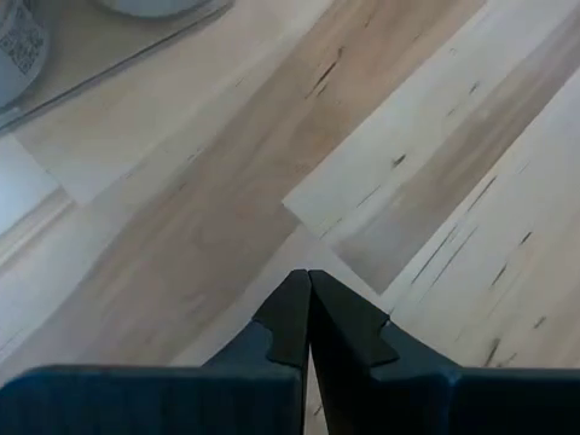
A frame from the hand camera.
Input: From where the camera is, is the surface at (502, 144) the more distant one compared to the surface at (44, 354)? Write 1 for yes and 0 for no.
Output: 1
Input: From this vantage point, how far off is the surface at (378, 178)? A rough figure will do.
Output: It's 13 centimetres away.
Input: Say the depth of the surface at (17, 338). A rough figure will do.
Output: Estimated at 11 centimetres.
Input: Let me know the depth of the surface at (453, 203). A rough figure will do.
Output: Around 13 centimetres.
Input: 6 centimetres — is the surface at (9, 34) closer than that to the camera? Write 1 for yes and 0 for no.
Output: 0
Input: I want to know how far the surface at (444, 320) is from the camera. A rough figure will do.
Output: That's 12 centimetres.
Input: How far would I have to move to get from the surface at (9, 34) to the surface at (453, 203) in a straight line? A rough figure will do.
Output: Roughly 15 centimetres in a straight line.
